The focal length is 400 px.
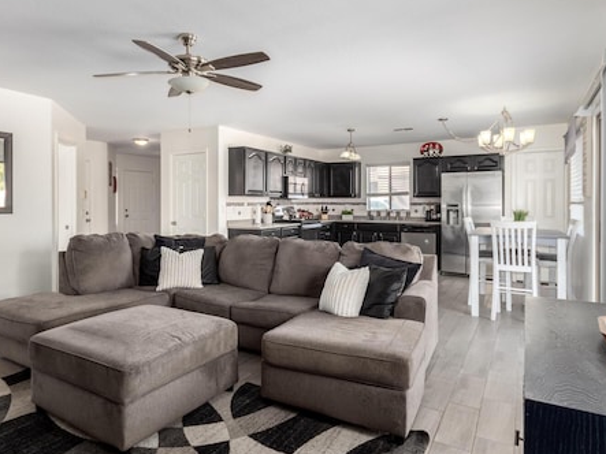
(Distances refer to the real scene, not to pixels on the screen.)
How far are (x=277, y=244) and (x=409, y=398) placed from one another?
1.93 m

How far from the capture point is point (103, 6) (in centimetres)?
221

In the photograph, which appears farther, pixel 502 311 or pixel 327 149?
pixel 327 149

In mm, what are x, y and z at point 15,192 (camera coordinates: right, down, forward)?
(-3022, -367, 3942)

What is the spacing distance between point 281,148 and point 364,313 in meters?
5.14

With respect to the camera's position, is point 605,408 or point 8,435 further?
point 8,435

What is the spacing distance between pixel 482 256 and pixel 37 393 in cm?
439

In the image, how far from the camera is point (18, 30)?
248 cm

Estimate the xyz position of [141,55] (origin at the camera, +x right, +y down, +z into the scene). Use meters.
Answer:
(-1.27, -1.35, 2.96)

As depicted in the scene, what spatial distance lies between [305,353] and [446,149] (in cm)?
628

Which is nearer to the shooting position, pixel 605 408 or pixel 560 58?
pixel 605 408

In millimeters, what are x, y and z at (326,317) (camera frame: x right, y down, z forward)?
(144, 603, 2735)

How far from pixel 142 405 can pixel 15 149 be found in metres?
3.41

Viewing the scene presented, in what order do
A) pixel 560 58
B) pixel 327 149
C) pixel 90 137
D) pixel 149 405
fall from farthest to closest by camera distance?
pixel 327 149
pixel 90 137
pixel 560 58
pixel 149 405

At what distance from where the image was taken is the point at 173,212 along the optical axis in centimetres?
651

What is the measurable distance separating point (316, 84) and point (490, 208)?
14.1 feet

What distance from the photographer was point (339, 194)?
8.61 metres

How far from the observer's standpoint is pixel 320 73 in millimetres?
3556

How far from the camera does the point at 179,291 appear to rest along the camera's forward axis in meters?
3.50

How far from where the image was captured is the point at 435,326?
10.6 feet

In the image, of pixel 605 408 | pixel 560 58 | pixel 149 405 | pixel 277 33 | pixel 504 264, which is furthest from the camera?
pixel 504 264

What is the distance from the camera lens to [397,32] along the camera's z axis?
8.95 feet

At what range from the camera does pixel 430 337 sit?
2.92 meters
